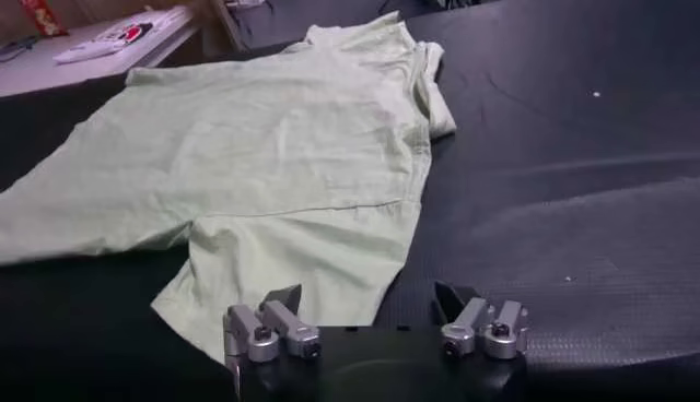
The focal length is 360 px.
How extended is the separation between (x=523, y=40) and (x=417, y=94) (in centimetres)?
17.4

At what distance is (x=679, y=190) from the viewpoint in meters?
0.251

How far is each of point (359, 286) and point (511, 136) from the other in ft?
0.671

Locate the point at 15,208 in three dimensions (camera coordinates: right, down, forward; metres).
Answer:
(-0.405, 0.002, 0.429)

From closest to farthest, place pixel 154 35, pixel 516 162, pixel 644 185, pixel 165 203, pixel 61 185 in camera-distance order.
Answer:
pixel 644 185, pixel 516 162, pixel 165 203, pixel 61 185, pixel 154 35

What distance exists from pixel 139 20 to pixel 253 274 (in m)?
1.129

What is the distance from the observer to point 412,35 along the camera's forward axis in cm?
54.5

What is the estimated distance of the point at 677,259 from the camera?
0.218 meters

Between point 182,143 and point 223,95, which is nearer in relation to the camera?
point 182,143

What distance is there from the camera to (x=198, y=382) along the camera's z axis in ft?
0.758

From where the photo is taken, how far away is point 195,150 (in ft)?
1.434

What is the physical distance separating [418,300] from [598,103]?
267 millimetres

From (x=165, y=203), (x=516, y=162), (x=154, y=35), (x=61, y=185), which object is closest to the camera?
(x=516, y=162)

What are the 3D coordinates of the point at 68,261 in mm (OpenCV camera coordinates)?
(-275, 54, 345)

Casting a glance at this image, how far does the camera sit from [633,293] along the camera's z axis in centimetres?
21.0

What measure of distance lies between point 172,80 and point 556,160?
61.6cm

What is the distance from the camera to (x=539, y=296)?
0.726ft

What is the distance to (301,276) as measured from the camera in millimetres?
268

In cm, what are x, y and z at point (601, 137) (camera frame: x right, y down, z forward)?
(21.3, -5.9, 30.6)

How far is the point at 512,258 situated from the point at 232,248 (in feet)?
0.692

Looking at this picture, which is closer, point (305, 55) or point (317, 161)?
point (317, 161)

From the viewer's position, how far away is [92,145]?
51.5cm
